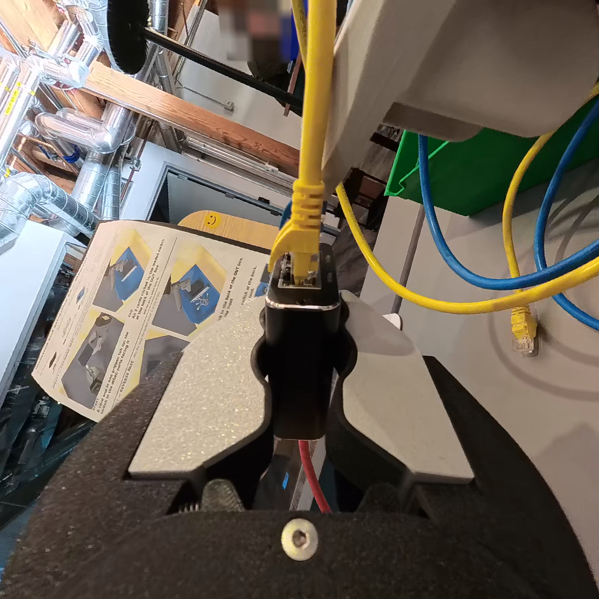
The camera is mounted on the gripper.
### What distance is the point at x=74, y=129 from the camera at?
1. 429.3 inches
2. 274.4 inches
3. 112.2 inches
4. 175.5 inches
3. 112.2 inches

### What's farther from the viewpoint: the point at x=471, y=120 or the point at x=211, y=94?
1. the point at x=211, y=94
2. the point at x=471, y=120
1. the point at x=211, y=94

### How far apart, point to point, are the point at x=182, y=149 and the point at x=211, y=94?
1. 22.6 inches
2. 80.9 inches
3. 42.7 inches
3. 42.7 inches

### Which one is more in the foreground, the point at x=246, y=312 or the point at x=507, y=99?
1. the point at x=246, y=312
2. the point at x=507, y=99
2. the point at x=507, y=99

### How far is the point at x=246, y=312 from the point at x=471, y=120?
1. 1.0 inches
2. 1.9 inches
3. 3.4 inches
3. 3.4 inches

